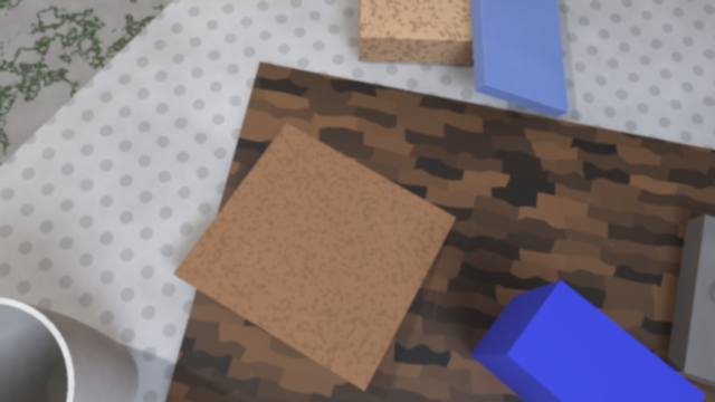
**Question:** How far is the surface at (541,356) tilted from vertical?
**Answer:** 90 degrees

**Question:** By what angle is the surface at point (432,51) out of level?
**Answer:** 90 degrees

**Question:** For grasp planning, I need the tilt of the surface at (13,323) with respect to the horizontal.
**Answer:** 84 degrees

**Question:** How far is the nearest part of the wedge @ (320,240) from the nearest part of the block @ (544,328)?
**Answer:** 4.6 cm

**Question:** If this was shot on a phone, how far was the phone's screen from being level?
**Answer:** 16 degrees

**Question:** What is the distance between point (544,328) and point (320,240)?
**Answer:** 13.8 cm

